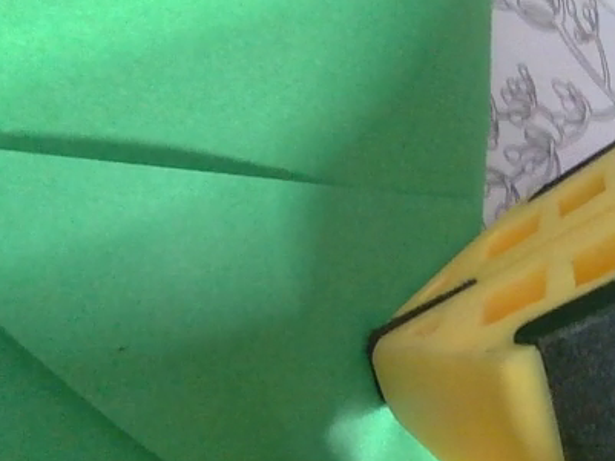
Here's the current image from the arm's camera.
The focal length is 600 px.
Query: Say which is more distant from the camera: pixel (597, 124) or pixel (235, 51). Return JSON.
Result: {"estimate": "pixel (597, 124)"}
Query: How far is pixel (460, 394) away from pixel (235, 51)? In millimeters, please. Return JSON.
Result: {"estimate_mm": 55}
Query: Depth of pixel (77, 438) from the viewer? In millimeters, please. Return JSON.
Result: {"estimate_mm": 74}
